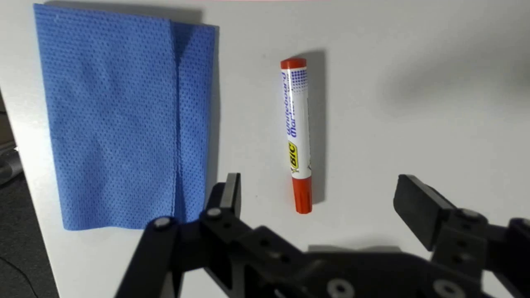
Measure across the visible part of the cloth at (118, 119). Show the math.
Physical size ≈ 12.9 cm
Edges: (48, 117), (210, 123)
Size in pixels = √((210 - 48)² + (123 - 117)²) = 162 px
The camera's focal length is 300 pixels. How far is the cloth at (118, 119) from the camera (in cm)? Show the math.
Depth = focal length × physical size / size in pixels = 300 × 12.9 / 162 = 23.9 cm
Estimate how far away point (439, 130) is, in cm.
26.3
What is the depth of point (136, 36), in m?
0.218
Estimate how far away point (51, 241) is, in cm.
29.9
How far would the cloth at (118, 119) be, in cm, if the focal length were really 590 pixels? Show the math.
Depth = focal length × physical size / size in pixels = 590 × 12.9 / 162 = 47.0 cm
